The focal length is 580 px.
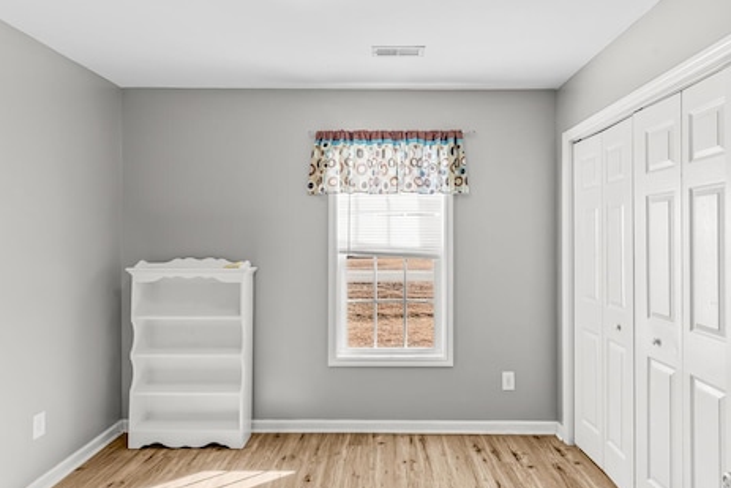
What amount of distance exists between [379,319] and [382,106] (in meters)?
1.58

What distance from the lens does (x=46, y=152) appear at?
3.31m

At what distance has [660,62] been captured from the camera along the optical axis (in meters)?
2.62

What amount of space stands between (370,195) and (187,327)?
5.37 feet

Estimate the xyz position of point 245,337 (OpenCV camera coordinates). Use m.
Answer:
(-0.82, 0.63, 3.98)

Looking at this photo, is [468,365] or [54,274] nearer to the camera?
[54,274]

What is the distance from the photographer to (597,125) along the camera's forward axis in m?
3.37

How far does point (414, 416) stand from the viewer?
14.0ft

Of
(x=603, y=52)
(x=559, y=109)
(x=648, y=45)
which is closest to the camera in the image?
(x=648, y=45)

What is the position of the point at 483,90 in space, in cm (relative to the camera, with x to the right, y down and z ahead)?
(87, -112, 417)

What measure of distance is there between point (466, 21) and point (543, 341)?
2416 millimetres

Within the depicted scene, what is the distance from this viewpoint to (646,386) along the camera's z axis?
2.87m

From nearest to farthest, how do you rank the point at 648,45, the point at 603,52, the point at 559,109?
1. the point at 648,45
2. the point at 603,52
3. the point at 559,109

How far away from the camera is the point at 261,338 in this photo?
424cm

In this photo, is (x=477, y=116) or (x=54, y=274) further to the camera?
(x=477, y=116)

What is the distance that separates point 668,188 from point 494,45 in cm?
125

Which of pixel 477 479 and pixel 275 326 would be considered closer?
pixel 477 479

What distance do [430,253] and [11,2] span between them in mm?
2918

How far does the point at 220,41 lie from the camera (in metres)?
3.23

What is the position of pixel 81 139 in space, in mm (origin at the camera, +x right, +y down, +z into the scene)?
(-1809, -667, 3697)

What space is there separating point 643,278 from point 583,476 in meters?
1.32

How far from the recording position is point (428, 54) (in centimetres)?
338

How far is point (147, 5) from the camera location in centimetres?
273
